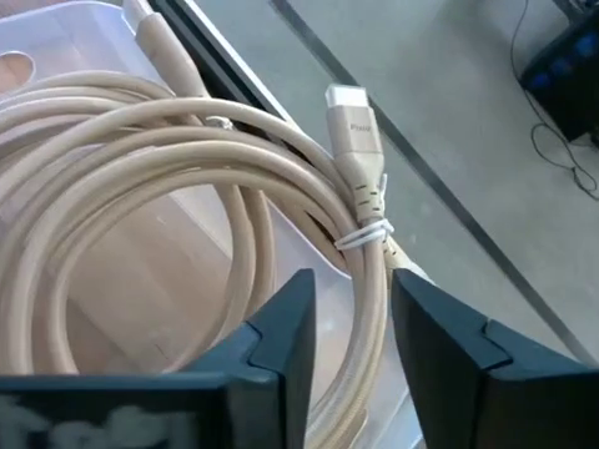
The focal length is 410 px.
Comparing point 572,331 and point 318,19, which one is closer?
point 572,331

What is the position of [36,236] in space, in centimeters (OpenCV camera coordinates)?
(-8.6, 0.4, 13.7)

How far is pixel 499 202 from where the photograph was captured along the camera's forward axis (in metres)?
1.62

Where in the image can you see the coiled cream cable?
(176, 162)

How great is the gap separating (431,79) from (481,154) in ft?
1.35

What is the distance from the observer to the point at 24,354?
133 millimetres

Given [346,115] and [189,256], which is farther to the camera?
[189,256]

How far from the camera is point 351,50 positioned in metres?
1.68

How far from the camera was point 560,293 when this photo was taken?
1545 mm

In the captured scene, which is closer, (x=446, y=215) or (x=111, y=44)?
(x=111, y=44)

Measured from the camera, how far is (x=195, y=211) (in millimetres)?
227

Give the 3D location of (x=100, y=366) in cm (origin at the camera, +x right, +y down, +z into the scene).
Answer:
(-8.7, 6.2, 18.1)

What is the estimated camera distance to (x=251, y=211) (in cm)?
17.8

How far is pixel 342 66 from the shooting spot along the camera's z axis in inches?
63.63

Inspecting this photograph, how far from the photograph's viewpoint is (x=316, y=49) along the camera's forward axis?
160.2 centimetres

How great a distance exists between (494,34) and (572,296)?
1497mm

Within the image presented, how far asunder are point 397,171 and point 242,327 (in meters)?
1.48

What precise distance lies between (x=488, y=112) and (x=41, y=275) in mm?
2056
